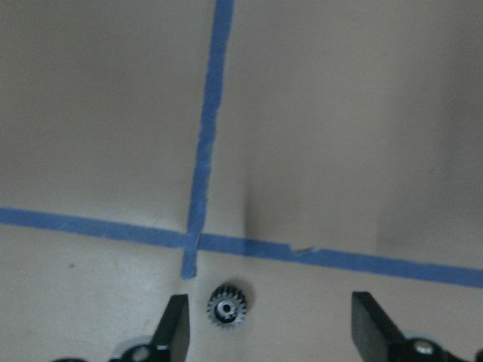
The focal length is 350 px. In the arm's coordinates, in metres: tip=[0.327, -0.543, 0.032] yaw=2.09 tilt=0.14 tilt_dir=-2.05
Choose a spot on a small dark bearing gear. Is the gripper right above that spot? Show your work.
Small dark bearing gear: at (227, 305)
Going straight down, the gripper lands at: (269, 282)
Gap right in the image: about -0.024 m
Gap up in the image: about -0.013 m
Image right, in the arm's axes = (cos(yaw), sin(yaw)) = (cos(2.09), sin(2.09)) = (-0.496, 0.868)
Image up, in the arm's axes = (-sin(yaw), cos(yaw)) = (-0.868, -0.496)
Move = gap right * image right + gap up * image up = -0.024 * (-0.496, 0.868) + (-0.013) * (-0.868, -0.496) = (0.023, -0.014) m
New position = tip + move = (0.327, -0.543) + (0.023, -0.014) = (0.350, -0.557) m
Distance to move = sqrt(0.023^2 + (-0.014)^2) = 0.027 m
Lined up (within 0.02 m)? 0.027 >= 0.02, so no
